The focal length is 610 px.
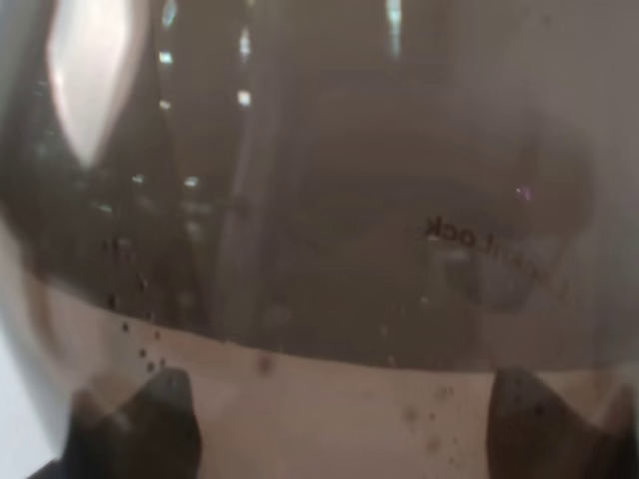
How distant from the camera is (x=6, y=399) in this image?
0.804ft

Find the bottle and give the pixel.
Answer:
(319, 199)

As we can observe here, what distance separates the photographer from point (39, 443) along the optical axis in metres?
0.23
